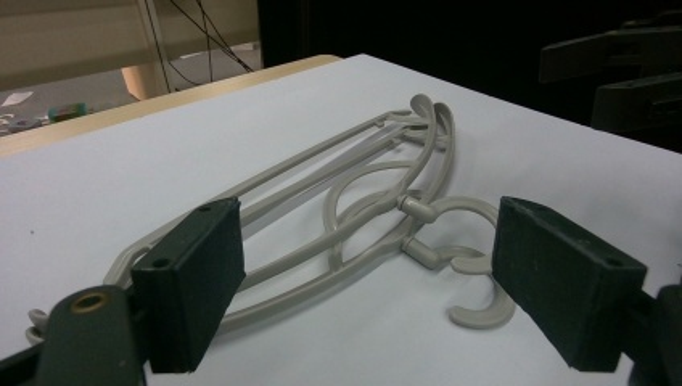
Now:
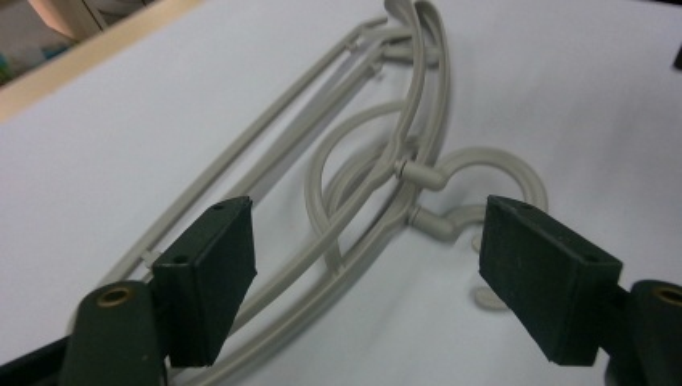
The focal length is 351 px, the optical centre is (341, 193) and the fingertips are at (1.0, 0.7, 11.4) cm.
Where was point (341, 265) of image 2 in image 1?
[341, 266]
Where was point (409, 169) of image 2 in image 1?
[408, 203]
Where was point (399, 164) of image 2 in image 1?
[401, 198]
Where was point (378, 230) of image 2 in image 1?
[377, 248]
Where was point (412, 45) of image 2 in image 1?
[427, 132]
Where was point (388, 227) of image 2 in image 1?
[385, 247]
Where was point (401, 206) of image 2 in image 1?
[398, 234]
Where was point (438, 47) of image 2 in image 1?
[447, 136]
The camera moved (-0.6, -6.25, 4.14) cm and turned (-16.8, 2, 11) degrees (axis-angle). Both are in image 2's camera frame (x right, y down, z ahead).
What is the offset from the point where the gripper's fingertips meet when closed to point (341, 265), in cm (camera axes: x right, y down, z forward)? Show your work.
Same point in image 1: (341, 266)
Lens distortion: small
Without the rotation = (341, 266) rotated by (16.8, -2, -11) degrees = (333, 162)
Shift in y = 162 − 265 = -103 px
Pixels from centre = 162 − 193 = -31 px
Depth = (focal length × move down − pixels from centre × move ahead) ÷ shift = (351 × (-6.25) − (-31) × 4.14) ÷ (-103) = (-2193.75 − (-128.34)) ÷ (-103) = -2065.41 ÷ (-103) = 20.1 cm
Right of the camera = (x − centre x) × depth ÷ focal length = (341 − 341) × 20.1 ÷ 351 = 0.0 cm
Down from the camera = (y − centre y) × depth ÷ focal length = (265 − 193) × 20.1 ÷ 351 = 4.1 cm
Offset = (right, down, depth) − fingertips = (0.0, 4.1, 20.1) − (1.0, 0.7, 11.4) = (-1.0, 3.4, 8.7) cm
Between the fingers? no
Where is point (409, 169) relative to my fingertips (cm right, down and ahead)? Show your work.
Same point in image 1: (408, 203)
Lens distortion: small
Without the rotation = (408, 203) rotated by (16.8, -2, -11) degrees = (388, 86)
Shift in y = 86 − 169 = -83 px
Pixels from centre = 86 − 193 = -107 px
Depth = (focal length × move down − pixels from centre × move ahead) ÷ shift = (351 × (-6.25) − (-107) × 4.14) ÷ (-83) = (-2193.75 − (-442.98)) ÷ (-83) = -1750.77 ÷ (-83) = 21.1 cm
Right of the camera = (x − centre x) × depth ÷ focal length = (409 − 341) × 21.1 ÷ 351 = 4.1 cm
Down from the camera = (y − centre y) × depth ÷ focal length = (169 − 193) × 21.1 ÷ 351 = -1.4 cm
Offset = (right, down, depth) − fingertips = (4.1, -1.4, 21.1) − (1.0, 0.7, 11.4) = (3.1, -2.1, 9.7) cm
Between the fingers? no
